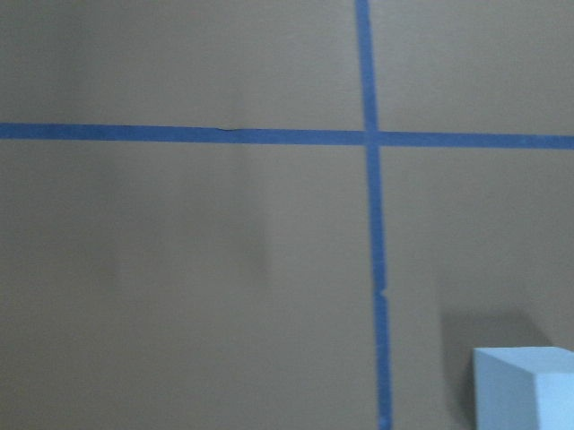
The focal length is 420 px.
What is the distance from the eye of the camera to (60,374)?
0.252 metres

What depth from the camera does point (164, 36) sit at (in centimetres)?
27.2

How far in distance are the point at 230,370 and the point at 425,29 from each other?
0.879 ft

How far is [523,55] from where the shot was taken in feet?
0.987

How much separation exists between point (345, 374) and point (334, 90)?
0.190 meters

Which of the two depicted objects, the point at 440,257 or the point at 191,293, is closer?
the point at 191,293

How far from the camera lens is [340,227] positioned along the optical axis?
0.912ft

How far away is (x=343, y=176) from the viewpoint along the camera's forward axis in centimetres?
28.0

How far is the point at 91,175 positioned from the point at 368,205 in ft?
0.591

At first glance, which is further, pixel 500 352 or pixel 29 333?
pixel 500 352

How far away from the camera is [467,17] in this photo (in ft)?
0.977

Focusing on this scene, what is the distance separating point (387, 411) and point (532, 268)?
0.465 feet

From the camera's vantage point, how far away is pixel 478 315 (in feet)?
0.936

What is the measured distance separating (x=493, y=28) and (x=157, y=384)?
0.335 metres

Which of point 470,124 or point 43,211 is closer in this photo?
point 43,211

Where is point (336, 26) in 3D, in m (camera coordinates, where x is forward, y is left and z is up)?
(0.286, -0.034, 0.131)

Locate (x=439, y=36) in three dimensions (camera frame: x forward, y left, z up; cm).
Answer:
(29.4, -10.8, 12.8)

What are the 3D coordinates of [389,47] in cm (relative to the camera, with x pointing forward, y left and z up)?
(28.9, -7.1, 11.8)

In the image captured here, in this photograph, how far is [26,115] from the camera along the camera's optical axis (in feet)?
0.851

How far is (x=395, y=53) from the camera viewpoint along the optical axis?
290mm

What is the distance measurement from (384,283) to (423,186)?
7.2 centimetres
